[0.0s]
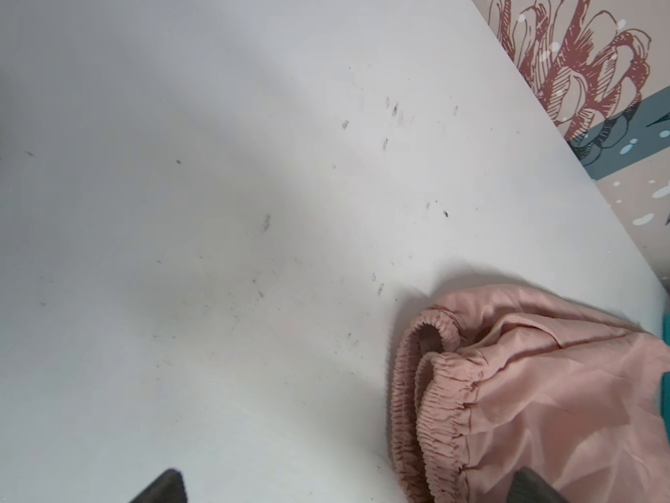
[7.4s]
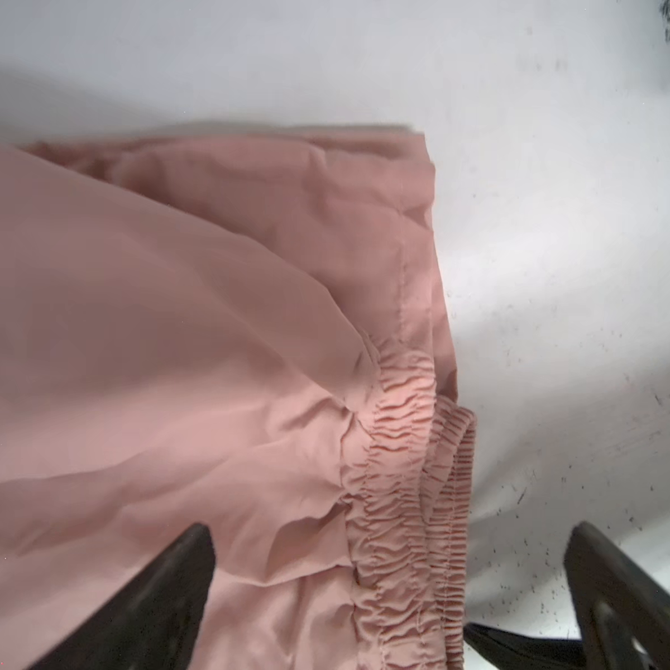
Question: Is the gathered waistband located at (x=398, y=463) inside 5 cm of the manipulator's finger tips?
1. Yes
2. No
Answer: 2.

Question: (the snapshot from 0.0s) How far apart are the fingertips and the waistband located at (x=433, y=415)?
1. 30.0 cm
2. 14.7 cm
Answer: 2.

